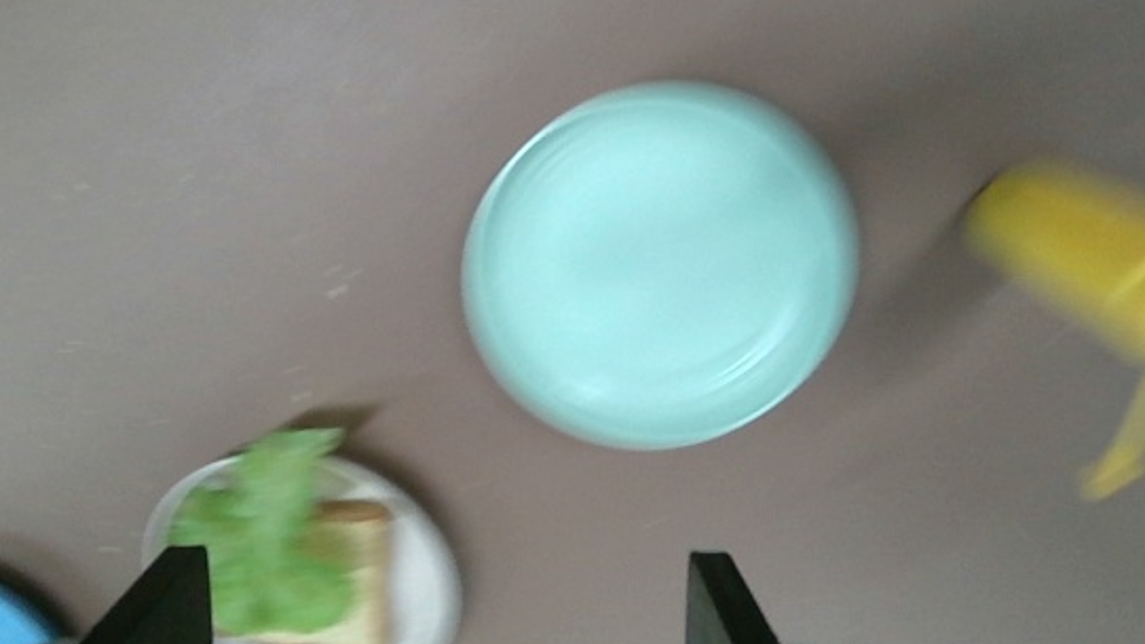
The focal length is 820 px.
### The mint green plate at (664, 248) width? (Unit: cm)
It's about 21.5cm across.

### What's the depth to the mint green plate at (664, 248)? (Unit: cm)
Somewhere near 44.9cm.

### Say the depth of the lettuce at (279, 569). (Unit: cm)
Its depth is about 52.8cm.

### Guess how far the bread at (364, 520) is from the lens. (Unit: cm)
It's roughly 51.2cm from the lens.

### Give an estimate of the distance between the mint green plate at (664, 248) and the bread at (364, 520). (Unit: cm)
Close to 25.2cm.

